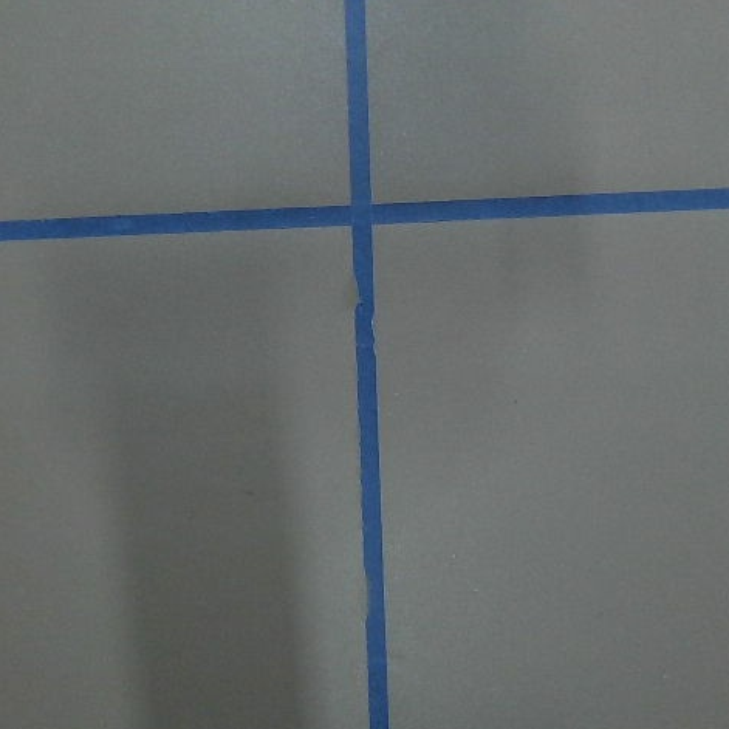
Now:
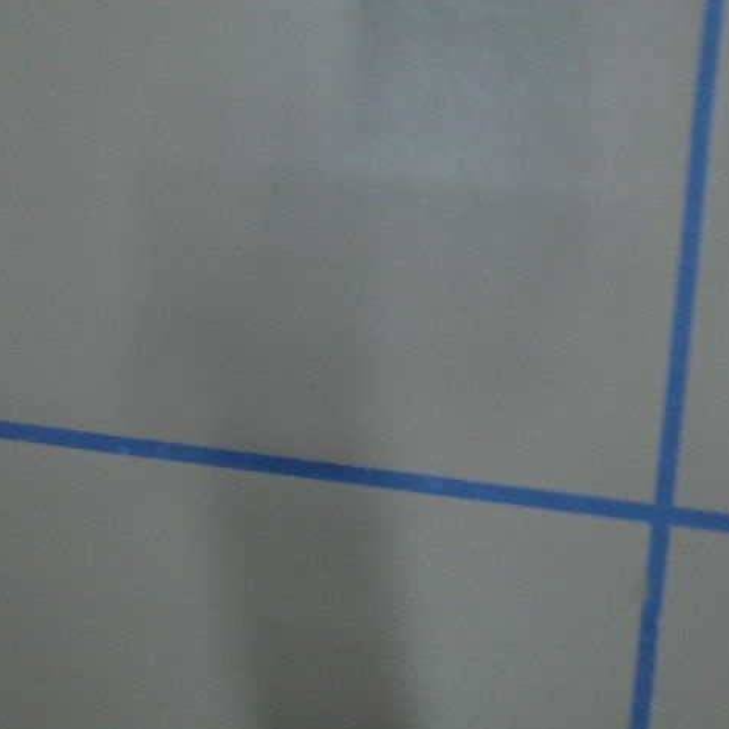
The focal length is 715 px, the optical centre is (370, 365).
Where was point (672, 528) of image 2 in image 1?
[372, 225]
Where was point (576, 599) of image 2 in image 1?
[288, 315]
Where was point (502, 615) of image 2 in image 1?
[215, 344]
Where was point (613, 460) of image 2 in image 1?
[302, 164]
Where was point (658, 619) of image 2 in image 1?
[373, 322]
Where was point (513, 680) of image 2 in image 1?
[237, 409]
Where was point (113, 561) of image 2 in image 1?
out of view
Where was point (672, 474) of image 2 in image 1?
[364, 168]
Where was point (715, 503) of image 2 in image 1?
[413, 192]
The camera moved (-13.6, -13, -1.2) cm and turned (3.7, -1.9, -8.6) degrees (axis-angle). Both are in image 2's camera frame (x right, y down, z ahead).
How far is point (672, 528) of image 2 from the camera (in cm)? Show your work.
Same point in image 1: (372, 225)
Lens distortion: small
With the camera's turn undone = (372, 225) rotated by (-3.7, 1.9, 8.6) degrees = (413, 276)
Shift in x = 413 - 672 = -259 px
Pixels from centre = 413 - 370 = 43 px
Depth = (focal length · move right - pixels from centre · move ahead) / shift = (715 · (-13.6) - 43 · (-1.2)) / (-259) = (-9724 - (-51.6)) / (-259) = -9672.4 / (-259) = 37.3 cm
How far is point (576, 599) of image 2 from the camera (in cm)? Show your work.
Same point in image 1: (288, 315)
Lens distortion: small
With the camera's turn undone = (288, 315) rotated by (-3.7, 1.9, 8.6) degrees = (317, 351)
Shift in x = 317 - 576 = -259 px
Pixels from centre = 317 - 370 = -53 px
Depth = (focal length · move right - pixels from centre · move ahead) / shift = (715 · (-13.6) - (-53) · (-1.2)) / (-259) = (-9724 - 63.6) / (-259) = -9787.6 / (-259) = 37.8 cm
